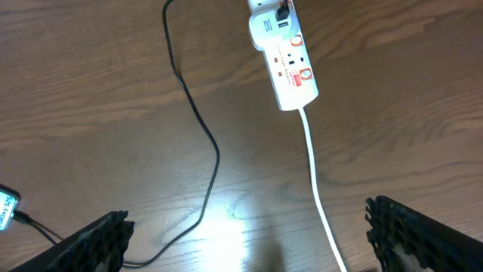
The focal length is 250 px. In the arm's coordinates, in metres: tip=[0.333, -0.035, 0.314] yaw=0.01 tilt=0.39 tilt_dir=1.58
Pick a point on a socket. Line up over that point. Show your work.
Socket: at (285, 61)
Going straight down, the gripper lands at: (239, 147)
Gap right in the picture ~ 0.070 m
Gap up in the picture ~ 0.136 m
Picture right, in the arm's axes = (cos(yaw), sin(yaw)) = (cos(0.01), sin(0.01)) = (1.000, 0.010)
Picture up, in the arm's axes = (-sin(yaw), cos(yaw)) = (-0.010, 1.000)
Move = gap right * picture right + gap up * picture up = 0.070 * (1.000, 0.010) + 0.136 * (-0.010, 1.000) = (0.069, 0.137) m
Goal = tip + move = (0.333, -0.035) + (0.069, 0.137) = (0.402, 0.102) m
Length of the move = sqrt(0.069**2 + 0.137**2) = 0.153 m
Lined up already (within 0.02 m)? 0.153 >= 0.02, so no
